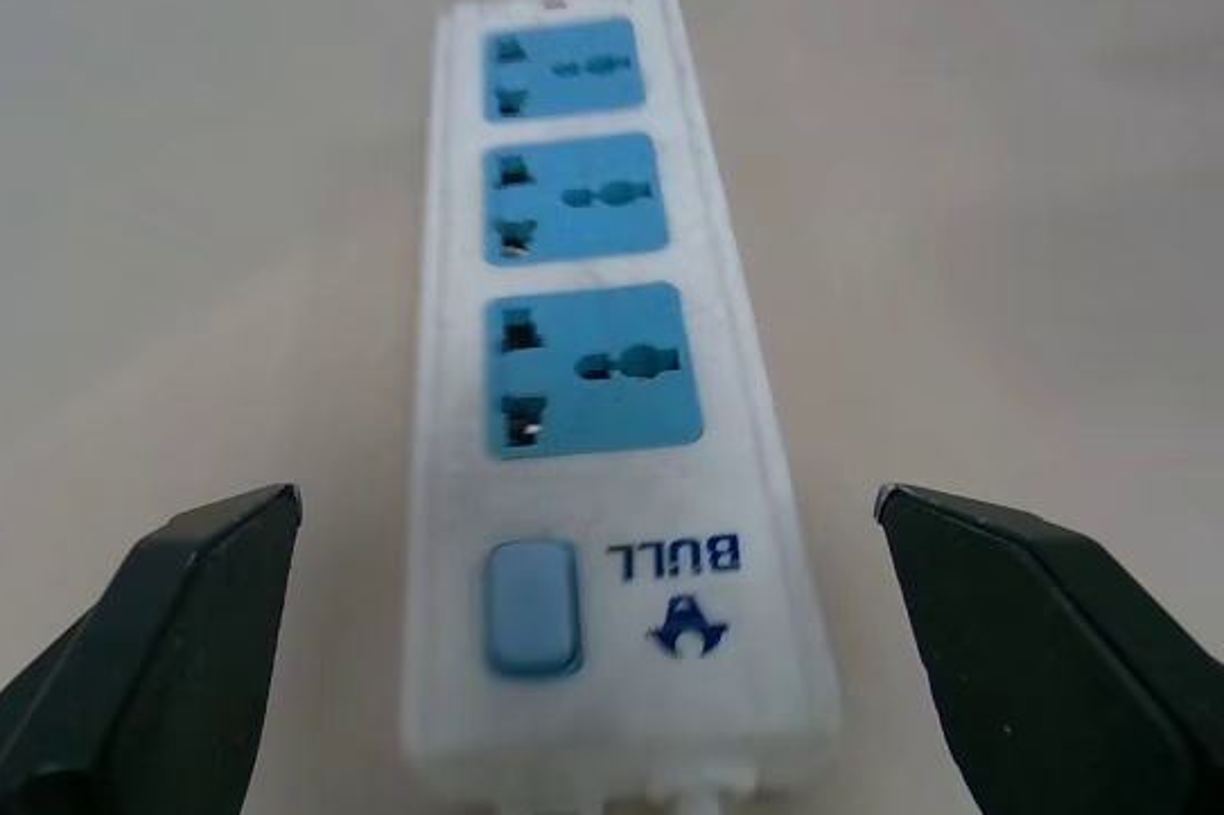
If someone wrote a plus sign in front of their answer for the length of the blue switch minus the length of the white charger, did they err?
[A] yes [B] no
A
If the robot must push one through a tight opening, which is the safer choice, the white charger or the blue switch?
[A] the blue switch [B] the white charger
A
